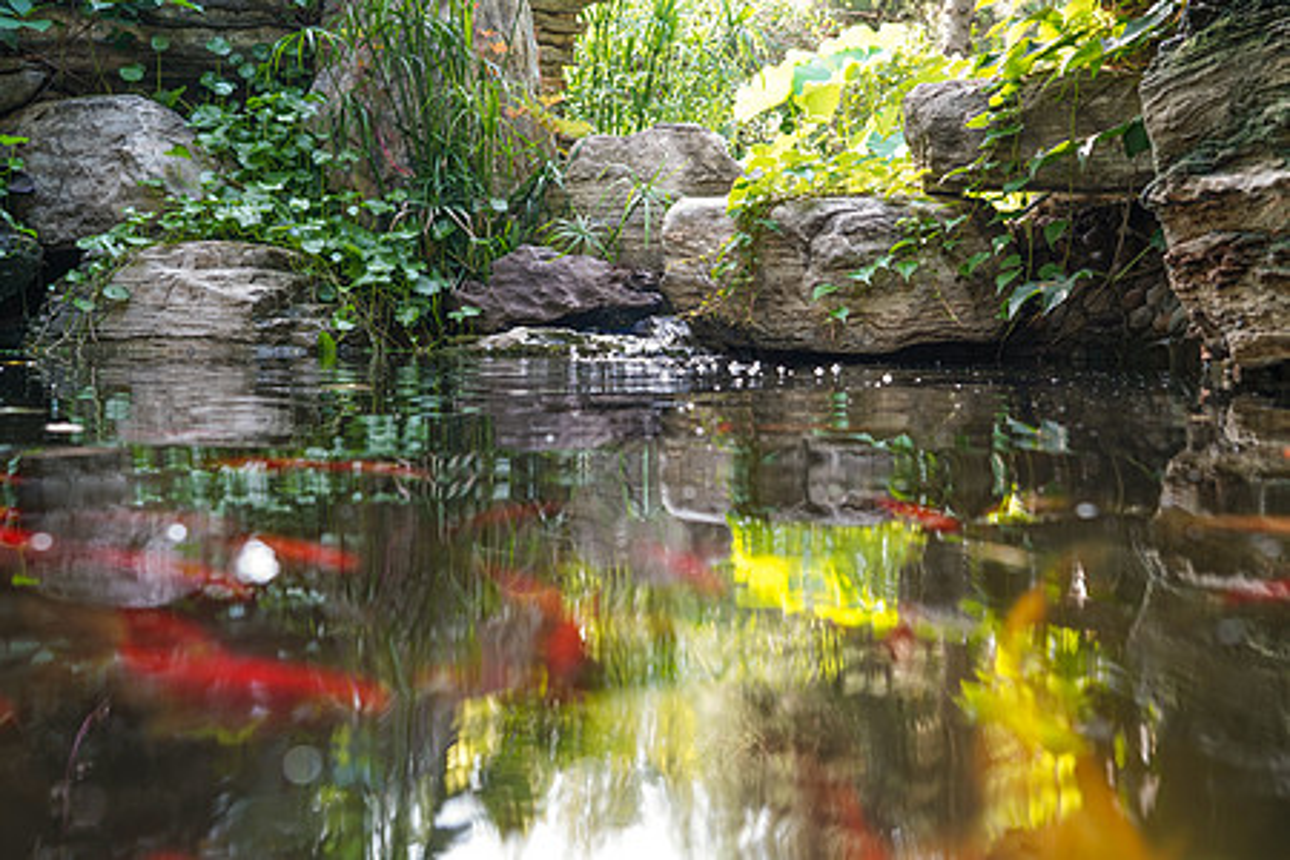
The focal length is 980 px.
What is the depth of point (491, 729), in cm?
95.7
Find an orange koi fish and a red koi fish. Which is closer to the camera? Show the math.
Orange koi fish: pixel (325, 465), depth ≈ 193.9 cm
Red koi fish: pixel (236, 675), depth ≈ 101.6 cm
Comparison: 101.6 < 193.9
Answer: red koi fish
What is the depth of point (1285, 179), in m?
2.90
